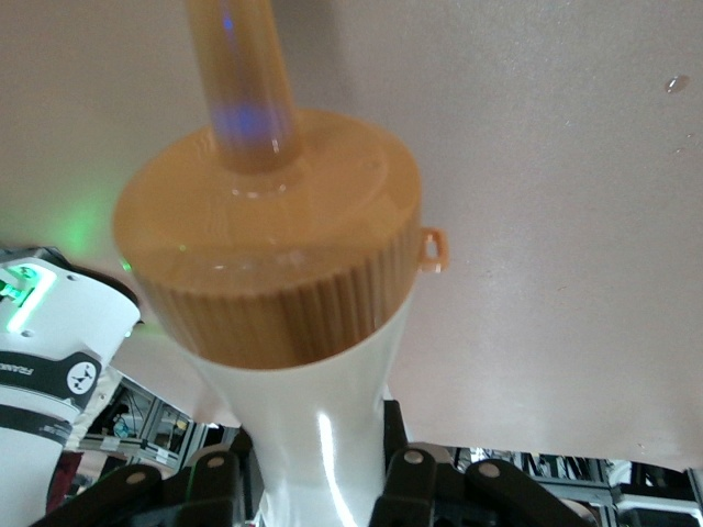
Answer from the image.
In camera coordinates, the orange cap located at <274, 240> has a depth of 135 millimeters.
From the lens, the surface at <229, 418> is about 1040 millimeters away.
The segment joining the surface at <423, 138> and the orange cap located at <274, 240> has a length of 206 millimeters.
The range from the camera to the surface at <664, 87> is 255 millimeters.
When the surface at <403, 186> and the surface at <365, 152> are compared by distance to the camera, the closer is the surface at <365, 152>.
